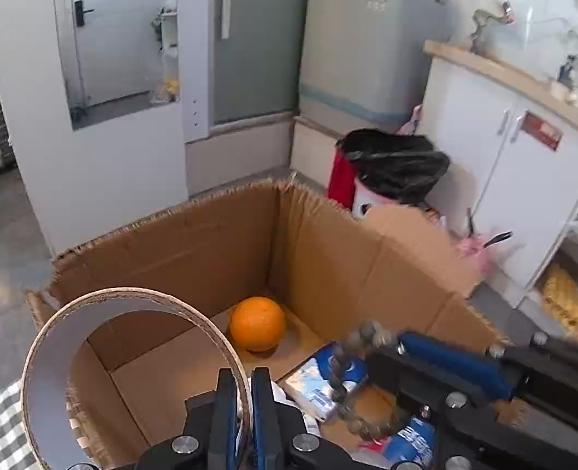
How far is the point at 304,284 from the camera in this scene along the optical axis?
0.35 meters

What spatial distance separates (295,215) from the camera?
327mm

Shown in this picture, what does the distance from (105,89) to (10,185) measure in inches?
43.36

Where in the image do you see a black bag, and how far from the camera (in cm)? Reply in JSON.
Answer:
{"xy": [396, 165], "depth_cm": 105.1}

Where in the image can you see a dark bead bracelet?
(355, 389)

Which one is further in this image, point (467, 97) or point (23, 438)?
point (467, 97)

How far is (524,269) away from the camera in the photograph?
3.516 ft

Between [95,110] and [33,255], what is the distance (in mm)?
617

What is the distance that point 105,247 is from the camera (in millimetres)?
225

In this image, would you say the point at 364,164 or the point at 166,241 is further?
the point at 364,164

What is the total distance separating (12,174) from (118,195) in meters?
1.16

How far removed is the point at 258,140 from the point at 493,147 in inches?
39.61

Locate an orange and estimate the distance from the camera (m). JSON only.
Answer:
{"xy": [257, 324], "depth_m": 0.308}

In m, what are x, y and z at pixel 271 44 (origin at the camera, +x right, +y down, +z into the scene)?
(-0.044, -0.825, 1.282)

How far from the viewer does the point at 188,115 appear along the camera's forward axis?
1.21 metres

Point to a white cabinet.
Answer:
(527, 182)

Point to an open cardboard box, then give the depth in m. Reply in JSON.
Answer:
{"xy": [199, 242], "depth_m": 0.291}

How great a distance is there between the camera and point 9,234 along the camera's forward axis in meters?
1.11

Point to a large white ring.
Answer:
(57,373)

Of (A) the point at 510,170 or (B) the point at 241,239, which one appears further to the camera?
(A) the point at 510,170

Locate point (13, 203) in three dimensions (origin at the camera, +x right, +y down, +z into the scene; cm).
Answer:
(-138.2, -23.6, 130.0)

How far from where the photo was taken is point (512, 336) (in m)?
1.03

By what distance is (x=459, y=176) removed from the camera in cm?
117.2
